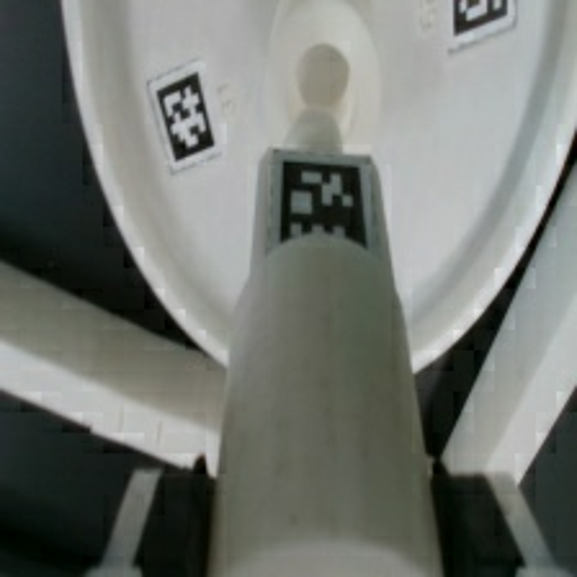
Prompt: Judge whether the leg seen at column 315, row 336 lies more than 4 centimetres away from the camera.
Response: Yep

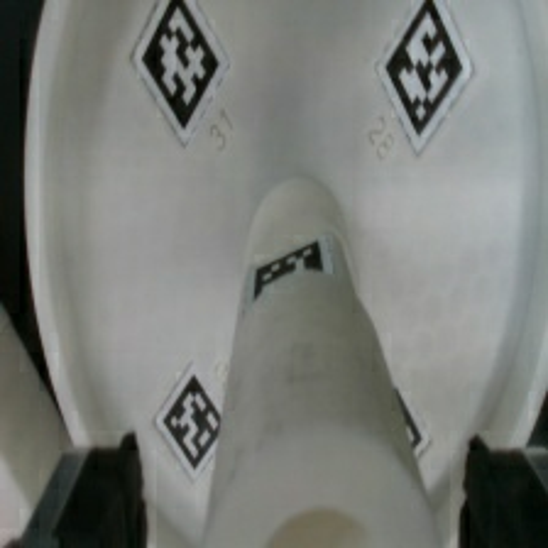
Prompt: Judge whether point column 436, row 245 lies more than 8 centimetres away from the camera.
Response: Yep

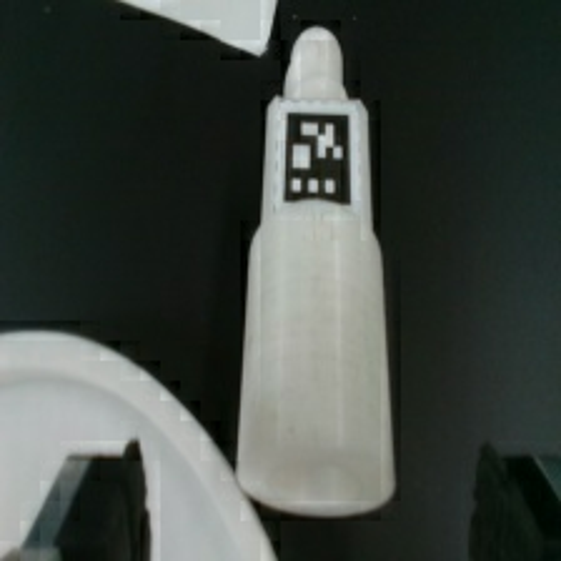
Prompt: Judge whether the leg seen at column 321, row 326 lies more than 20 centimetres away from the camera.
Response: Nope

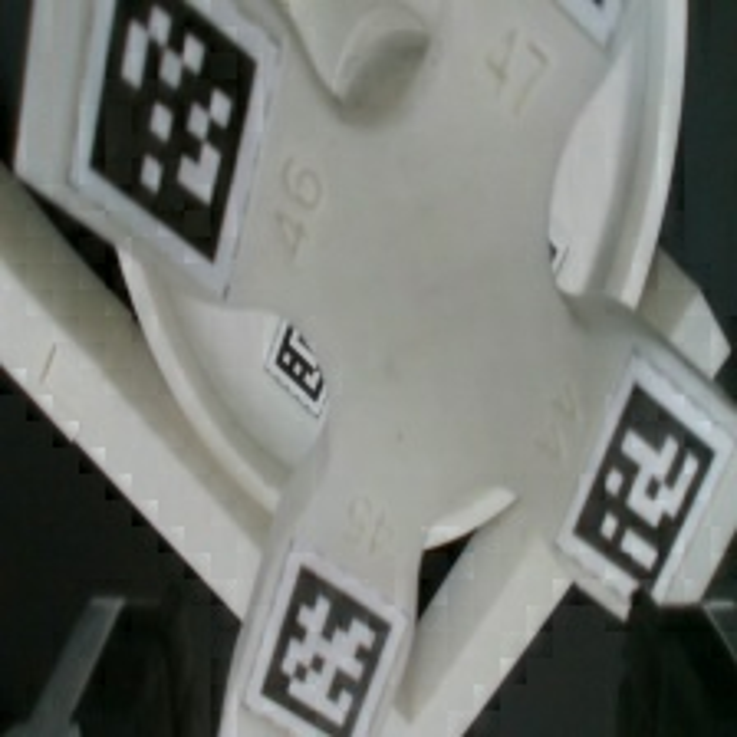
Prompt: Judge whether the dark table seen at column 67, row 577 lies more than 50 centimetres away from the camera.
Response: Nope

